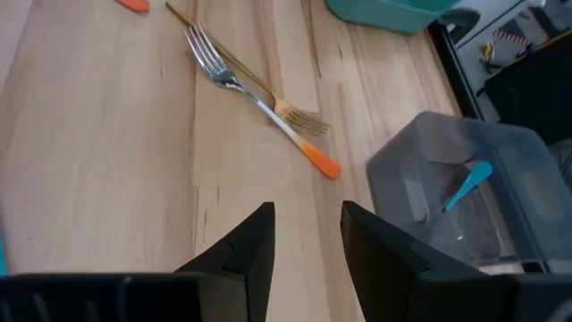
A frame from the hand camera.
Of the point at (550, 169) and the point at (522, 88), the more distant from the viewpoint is the point at (522, 88).
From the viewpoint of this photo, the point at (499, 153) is 13.9 inches away.
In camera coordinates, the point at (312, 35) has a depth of 14.8 inches.
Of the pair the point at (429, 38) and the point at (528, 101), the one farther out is the point at (528, 101).
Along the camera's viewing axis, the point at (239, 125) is 11.0 inches out.
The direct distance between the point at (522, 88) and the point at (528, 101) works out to 3.8 inches.
